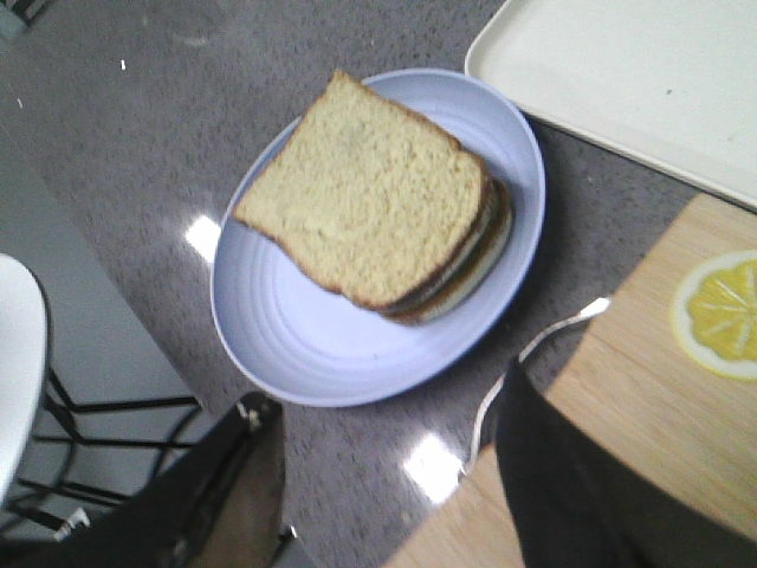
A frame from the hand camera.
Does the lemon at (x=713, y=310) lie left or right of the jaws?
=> Right.
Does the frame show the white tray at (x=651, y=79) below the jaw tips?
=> No.
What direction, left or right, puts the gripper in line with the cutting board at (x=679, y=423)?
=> Right.
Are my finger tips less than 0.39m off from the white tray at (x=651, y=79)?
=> Yes.
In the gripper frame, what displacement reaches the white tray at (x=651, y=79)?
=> 0.145m right, then 0.056m up, then 0.238m forward.
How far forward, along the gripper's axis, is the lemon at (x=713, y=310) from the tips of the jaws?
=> 0.127m.
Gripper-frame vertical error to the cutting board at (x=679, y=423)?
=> 0.071m down.
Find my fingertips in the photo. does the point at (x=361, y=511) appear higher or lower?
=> Lower.
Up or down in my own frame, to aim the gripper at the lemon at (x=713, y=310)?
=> Down.
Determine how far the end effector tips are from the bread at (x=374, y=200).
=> 0.207m.
